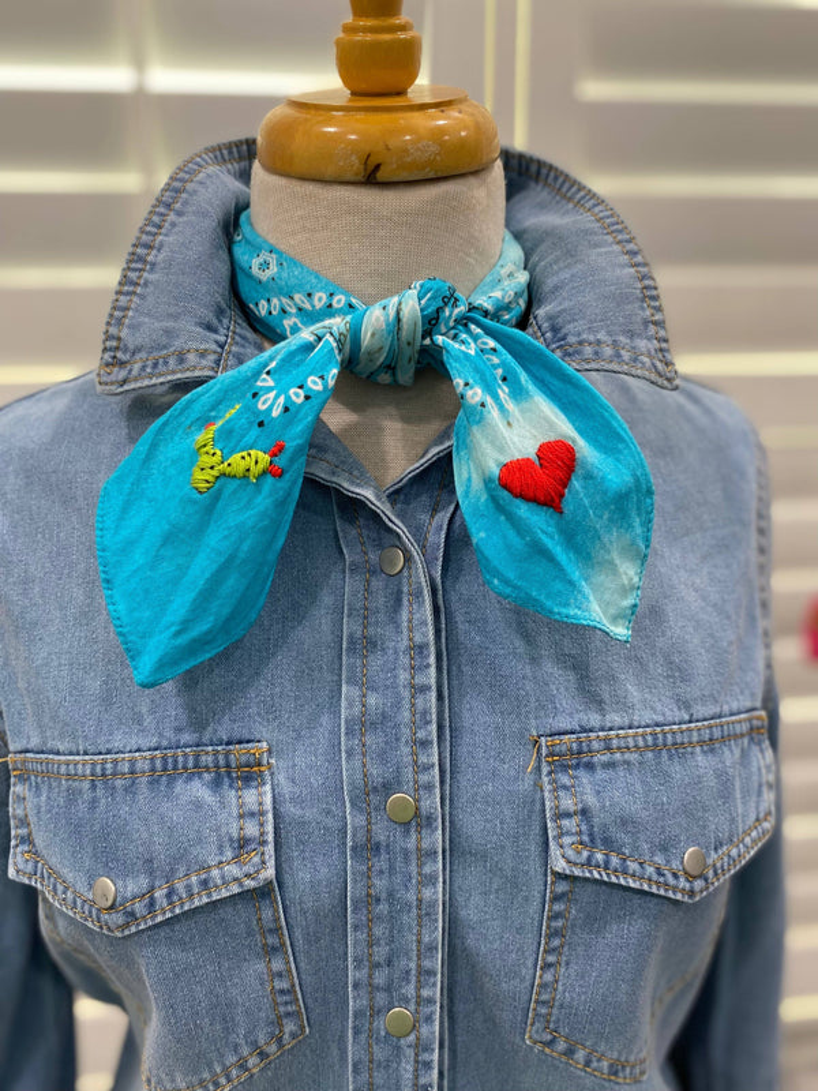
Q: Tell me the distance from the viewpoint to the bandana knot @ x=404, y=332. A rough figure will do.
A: 68 centimetres
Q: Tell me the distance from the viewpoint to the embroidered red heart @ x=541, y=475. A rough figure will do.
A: 67 centimetres
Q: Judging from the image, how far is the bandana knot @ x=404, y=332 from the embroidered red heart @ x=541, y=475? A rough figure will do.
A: 9 centimetres
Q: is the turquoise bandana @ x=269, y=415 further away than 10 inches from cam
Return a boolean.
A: true
